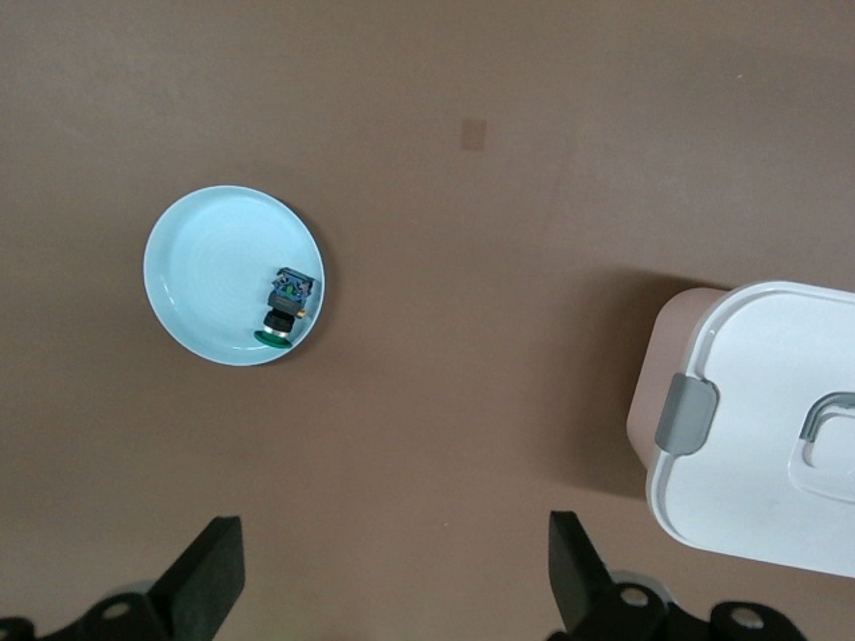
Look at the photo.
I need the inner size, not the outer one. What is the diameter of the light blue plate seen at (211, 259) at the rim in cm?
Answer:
17.4 centimetres
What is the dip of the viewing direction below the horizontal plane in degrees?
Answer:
78 degrees
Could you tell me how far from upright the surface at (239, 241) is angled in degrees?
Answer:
89 degrees
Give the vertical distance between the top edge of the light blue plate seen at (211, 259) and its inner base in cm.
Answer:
1.6 centimetres
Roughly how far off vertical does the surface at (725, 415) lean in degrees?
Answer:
90 degrees
